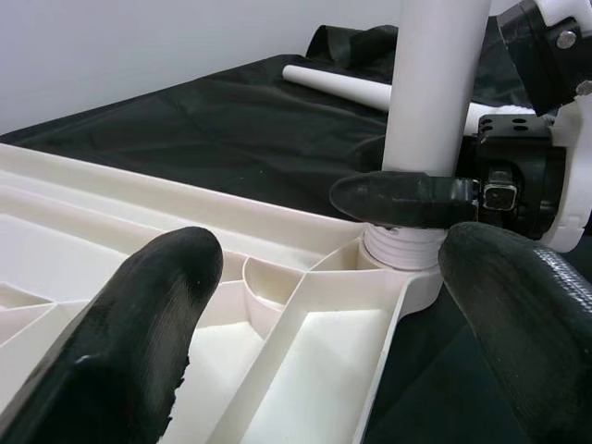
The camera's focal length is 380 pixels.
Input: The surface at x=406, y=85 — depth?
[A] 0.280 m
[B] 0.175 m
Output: B
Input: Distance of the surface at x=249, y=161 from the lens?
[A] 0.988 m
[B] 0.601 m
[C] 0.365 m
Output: C
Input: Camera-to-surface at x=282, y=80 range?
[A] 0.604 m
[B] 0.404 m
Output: A
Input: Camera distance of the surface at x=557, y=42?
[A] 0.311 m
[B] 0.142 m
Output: B
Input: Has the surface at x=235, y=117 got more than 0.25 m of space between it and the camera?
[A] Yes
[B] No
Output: A
